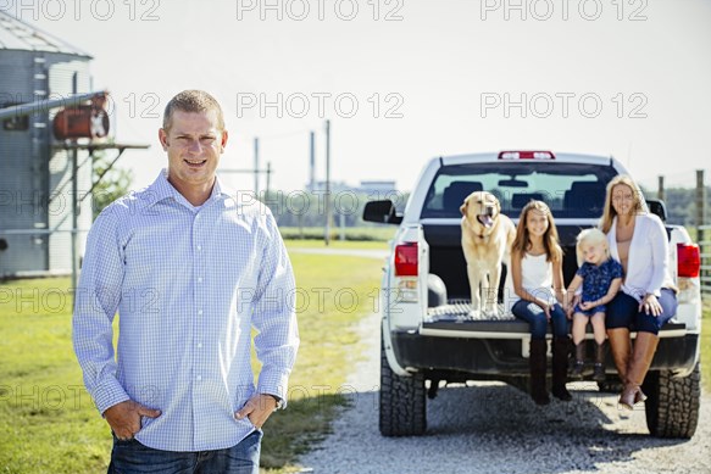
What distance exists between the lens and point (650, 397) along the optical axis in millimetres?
7335

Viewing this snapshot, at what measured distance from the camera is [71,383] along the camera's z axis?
10120 millimetres

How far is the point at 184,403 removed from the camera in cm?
314

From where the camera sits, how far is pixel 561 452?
6.86m

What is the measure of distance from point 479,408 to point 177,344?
6.03m

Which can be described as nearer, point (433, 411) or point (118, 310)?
point (118, 310)

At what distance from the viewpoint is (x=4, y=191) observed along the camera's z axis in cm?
3232

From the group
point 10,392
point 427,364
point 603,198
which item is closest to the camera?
point 427,364

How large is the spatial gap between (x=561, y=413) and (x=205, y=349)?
595 centimetres

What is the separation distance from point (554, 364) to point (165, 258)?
13.0ft

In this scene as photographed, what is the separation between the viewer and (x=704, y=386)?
963 cm

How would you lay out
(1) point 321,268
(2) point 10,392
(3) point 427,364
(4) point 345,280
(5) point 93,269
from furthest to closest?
(1) point 321,268 > (4) point 345,280 > (2) point 10,392 > (3) point 427,364 > (5) point 93,269

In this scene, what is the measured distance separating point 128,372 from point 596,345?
161 inches

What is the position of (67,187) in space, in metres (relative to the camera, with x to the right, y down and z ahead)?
(-10.15, -1.76, 34.38)

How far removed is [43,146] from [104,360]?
105ft

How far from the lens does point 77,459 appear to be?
662 centimetres

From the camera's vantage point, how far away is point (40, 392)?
31.4 ft

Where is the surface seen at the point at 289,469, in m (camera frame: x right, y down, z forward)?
(-0.43, 1.54, 6.43)

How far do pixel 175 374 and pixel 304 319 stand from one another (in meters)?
14.6

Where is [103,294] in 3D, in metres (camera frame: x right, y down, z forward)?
(-0.81, 0.18, 3.15)

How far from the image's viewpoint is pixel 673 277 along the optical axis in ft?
21.9

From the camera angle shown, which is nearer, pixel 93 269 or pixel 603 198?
pixel 93 269

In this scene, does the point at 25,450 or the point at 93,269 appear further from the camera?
the point at 25,450
